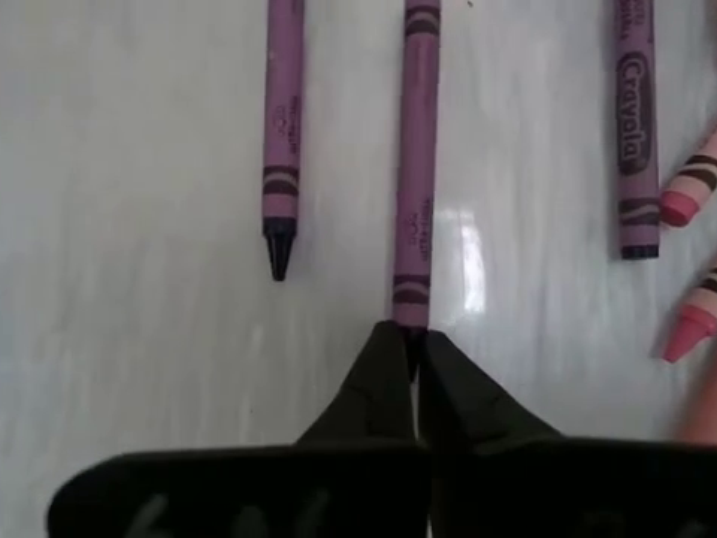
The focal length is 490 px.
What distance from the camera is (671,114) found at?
0.116 m

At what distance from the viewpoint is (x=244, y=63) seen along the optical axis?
117 millimetres

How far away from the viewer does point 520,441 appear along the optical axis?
0.192 ft

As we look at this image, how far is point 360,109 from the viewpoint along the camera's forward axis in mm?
116

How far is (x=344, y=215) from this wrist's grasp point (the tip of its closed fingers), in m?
0.035

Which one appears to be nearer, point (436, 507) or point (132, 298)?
point (436, 507)

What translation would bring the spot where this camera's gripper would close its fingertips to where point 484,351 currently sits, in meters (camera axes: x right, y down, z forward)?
(0.017, 0.000, 0.001)

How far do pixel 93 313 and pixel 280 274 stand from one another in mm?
44

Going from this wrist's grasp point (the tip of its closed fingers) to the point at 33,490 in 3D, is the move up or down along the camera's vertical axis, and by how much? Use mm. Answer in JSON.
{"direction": "down", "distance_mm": 30}

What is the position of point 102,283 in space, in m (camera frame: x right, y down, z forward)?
(-0.059, 0.003, 0.111)

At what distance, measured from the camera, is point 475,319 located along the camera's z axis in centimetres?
11.1

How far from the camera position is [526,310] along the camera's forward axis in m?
0.111

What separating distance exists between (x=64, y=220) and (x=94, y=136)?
21 mm

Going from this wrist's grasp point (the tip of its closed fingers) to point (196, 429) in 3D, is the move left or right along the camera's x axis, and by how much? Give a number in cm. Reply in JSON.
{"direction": "left", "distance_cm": 4.8}

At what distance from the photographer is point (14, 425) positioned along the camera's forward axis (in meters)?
0.108

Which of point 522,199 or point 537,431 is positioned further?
point 522,199

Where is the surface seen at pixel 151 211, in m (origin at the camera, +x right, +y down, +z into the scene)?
(-0.048, -0.013, 0.113)

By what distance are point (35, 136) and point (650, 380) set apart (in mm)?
156

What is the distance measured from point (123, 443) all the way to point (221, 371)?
0.027 m

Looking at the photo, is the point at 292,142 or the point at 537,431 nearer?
the point at 537,431

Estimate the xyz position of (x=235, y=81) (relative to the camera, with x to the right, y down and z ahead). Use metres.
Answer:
(-0.030, -0.045, 0.116)

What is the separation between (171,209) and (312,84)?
4.5 centimetres

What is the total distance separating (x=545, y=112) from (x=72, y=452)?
135 millimetres

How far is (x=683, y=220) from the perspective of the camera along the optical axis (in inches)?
4.32

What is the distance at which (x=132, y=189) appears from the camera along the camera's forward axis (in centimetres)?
11.3
